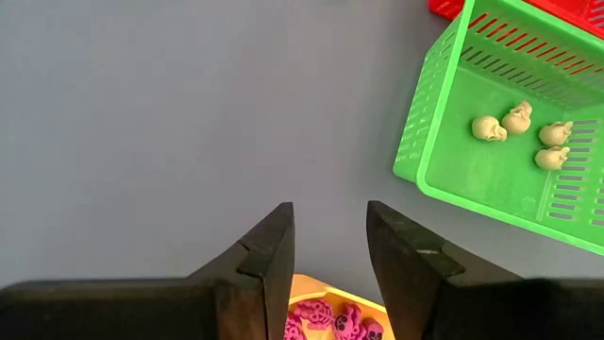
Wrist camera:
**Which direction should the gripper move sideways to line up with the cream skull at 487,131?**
Right

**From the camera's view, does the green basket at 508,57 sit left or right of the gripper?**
Right

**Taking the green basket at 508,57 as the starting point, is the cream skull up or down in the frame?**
Down

